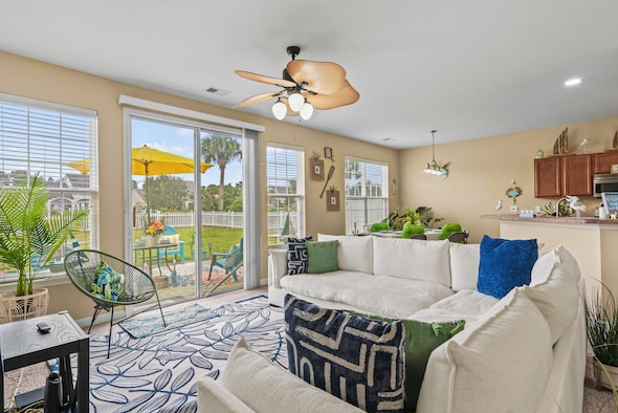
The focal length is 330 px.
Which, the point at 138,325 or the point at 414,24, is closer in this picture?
the point at 414,24

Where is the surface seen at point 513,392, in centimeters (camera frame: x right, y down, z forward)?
(49, 44, 80)

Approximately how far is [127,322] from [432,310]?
3031 millimetres

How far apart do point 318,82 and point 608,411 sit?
9.00 feet

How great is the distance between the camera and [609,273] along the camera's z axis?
3.31 m

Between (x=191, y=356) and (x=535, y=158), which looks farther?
(x=535, y=158)

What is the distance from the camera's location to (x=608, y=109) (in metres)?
5.01

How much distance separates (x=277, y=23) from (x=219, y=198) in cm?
264

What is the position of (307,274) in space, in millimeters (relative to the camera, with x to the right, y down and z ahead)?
(-21, 754, 3686)

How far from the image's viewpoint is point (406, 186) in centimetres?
811

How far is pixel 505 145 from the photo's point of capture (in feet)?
21.7

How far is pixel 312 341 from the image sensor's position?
1.02 meters

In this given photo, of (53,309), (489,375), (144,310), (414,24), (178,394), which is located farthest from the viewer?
(144,310)

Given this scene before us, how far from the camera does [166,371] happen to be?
245 centimetres

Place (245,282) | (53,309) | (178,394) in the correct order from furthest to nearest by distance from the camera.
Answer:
(245,282) > (53,309) > (178,394)

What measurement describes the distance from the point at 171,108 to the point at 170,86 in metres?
0.29

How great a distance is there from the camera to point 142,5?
2.26 metres

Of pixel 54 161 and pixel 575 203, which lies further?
pixel 575 203

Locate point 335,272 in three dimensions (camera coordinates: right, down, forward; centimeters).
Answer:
(30, 75, 378)

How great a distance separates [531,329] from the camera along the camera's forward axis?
1013 millimetres

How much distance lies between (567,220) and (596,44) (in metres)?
1.75

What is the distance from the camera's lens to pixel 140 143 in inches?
152

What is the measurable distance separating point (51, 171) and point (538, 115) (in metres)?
6.59
